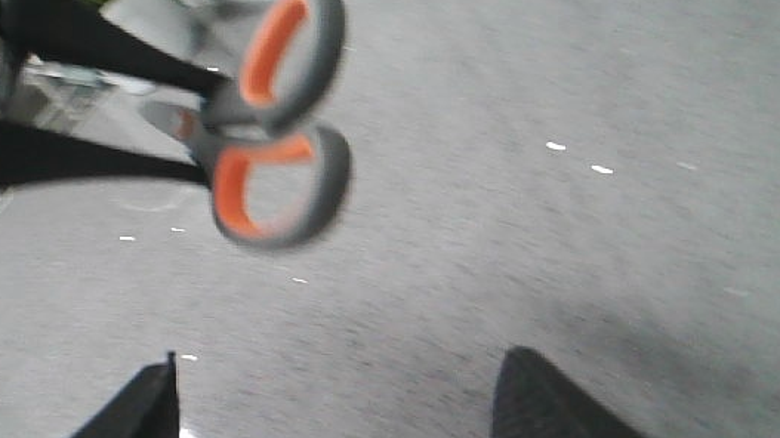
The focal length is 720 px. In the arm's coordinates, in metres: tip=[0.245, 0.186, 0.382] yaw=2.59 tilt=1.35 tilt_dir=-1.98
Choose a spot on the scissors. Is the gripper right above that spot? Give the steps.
Scissors: at (249, 101)
Spot straight below the gripper: below the picture
Error right in the picture ≈ -0.028 m
Error up in the picture ≈ 0.134 m
Picture right, in the arm's axes = (cos(yaw), sin(yaw)) = (cos(2.59), sin(2.59)) = (-0.852, 0.524)
Picture up, in the arm's axes = (-sin(yaw), cos(yaw)) = (-0.524, -0.852)
Move = error right · picture right + error up · picture up = -0.028 · (-0.852, 0.524) + 0.134 · (-0.524, -0.852) = (-0.046, -0.129) m
Target = tip + move = (0.245, 0.186) + (-0.046, -0.129) = (0.199, 0.057) m
Length of the move = √((-0.046)² + (-0.129)²) = 0.137 m
Lined up (within 0.02 m)? 0.137 ≥ 0.02, so no
